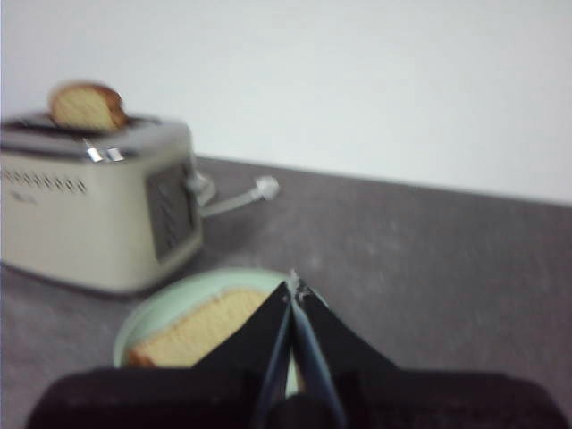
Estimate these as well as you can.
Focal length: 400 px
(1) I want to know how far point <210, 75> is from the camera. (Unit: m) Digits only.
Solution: 0.815
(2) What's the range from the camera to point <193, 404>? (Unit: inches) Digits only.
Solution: 2.1
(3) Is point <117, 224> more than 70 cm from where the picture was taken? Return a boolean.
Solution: False
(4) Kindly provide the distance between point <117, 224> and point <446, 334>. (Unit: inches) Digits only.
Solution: 13.7
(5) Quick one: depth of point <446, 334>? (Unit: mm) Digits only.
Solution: 410
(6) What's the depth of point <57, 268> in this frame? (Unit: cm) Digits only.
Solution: 44.8
